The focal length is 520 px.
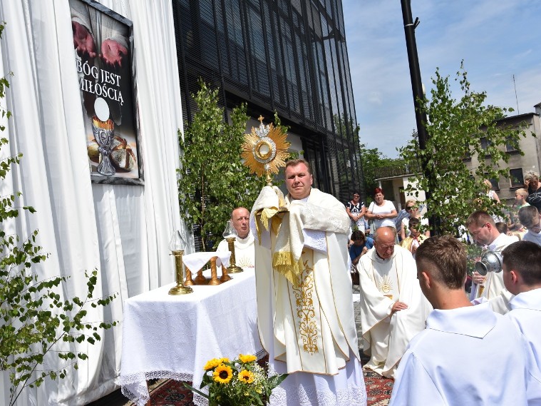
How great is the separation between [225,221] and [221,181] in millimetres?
581

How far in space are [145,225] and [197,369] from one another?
2.75m

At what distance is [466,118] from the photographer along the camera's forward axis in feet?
21.2

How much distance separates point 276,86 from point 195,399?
1014cm

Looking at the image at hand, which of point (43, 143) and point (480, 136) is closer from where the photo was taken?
point (43, 143)

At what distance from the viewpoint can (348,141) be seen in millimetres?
20721

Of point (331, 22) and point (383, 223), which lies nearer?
point (383, 223)

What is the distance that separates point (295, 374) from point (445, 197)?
3.45m

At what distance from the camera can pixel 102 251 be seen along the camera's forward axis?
220 inches

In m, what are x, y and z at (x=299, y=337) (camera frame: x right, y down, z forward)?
(0.22, 1.04, 4.04)

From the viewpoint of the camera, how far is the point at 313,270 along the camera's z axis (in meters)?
4.12

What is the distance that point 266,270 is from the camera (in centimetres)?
433

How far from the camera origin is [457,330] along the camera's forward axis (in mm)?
1779

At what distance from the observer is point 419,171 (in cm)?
710

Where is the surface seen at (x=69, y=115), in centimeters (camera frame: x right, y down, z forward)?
(-204, -89, 526)

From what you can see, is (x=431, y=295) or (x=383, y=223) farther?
(x=383, y=223)

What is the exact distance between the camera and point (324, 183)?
57.9 ft

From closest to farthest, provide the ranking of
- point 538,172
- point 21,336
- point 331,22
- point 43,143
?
point 21,336 < point 43,143 < point 331,22 < point 538,172

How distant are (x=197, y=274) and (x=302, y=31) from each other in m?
12.8

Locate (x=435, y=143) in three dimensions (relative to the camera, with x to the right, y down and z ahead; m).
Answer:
(2.03, -0.73, 6.48)

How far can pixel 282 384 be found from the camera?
4057 millimetres

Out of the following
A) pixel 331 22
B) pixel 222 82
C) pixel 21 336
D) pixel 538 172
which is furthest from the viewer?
pixel 538 172

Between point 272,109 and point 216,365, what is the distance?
10.2 meters
